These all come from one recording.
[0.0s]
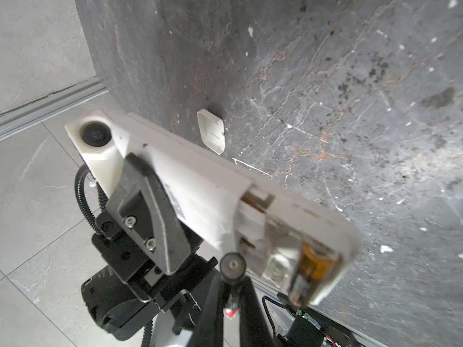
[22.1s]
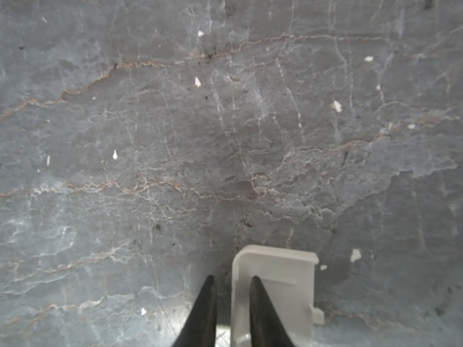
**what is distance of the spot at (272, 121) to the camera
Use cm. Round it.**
10 centimeters

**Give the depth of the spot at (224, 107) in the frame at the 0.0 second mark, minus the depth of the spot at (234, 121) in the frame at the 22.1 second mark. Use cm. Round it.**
13 centimeters

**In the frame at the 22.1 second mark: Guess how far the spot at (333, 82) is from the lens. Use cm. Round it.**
10 centimeters

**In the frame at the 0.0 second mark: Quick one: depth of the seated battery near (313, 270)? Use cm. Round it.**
6 centimeters

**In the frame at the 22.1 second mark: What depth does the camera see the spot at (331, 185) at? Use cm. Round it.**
10 centimeters

